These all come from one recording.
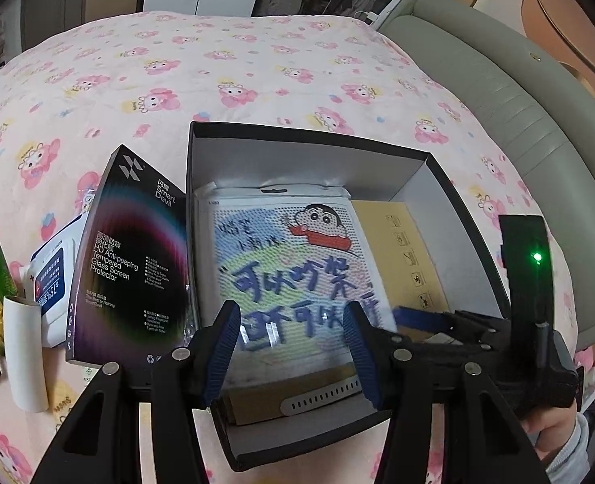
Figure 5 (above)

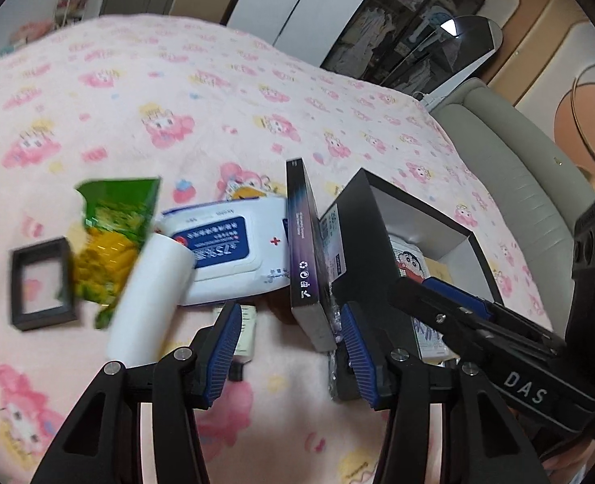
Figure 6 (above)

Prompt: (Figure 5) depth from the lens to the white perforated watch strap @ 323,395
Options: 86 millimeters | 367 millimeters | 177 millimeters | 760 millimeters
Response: 177 millimeters

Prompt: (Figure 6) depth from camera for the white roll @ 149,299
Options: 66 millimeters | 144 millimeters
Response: 144 millimeters

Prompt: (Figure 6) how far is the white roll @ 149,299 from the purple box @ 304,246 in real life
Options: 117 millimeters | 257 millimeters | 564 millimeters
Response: 117 millimeters

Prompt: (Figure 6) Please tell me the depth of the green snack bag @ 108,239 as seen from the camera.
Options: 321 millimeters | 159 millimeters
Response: 159 millimeters

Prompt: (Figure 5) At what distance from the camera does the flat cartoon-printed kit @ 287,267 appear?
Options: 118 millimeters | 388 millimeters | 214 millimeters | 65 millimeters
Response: 214 millimeters

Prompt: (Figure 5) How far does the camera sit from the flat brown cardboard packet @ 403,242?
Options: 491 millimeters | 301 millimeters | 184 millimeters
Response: 301 millimeters

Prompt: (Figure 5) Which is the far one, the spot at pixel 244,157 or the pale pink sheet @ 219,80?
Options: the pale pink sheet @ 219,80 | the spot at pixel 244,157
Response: the pale pink sheet @ 219,80

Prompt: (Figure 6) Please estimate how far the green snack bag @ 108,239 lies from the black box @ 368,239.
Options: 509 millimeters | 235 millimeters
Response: 235 millimeters

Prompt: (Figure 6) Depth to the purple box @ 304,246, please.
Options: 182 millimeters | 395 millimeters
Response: 182 millimeters

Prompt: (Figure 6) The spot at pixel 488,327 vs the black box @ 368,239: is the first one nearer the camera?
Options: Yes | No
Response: Yes

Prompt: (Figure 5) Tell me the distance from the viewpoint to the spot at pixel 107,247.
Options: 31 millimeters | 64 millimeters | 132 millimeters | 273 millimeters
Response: 132 millimeters

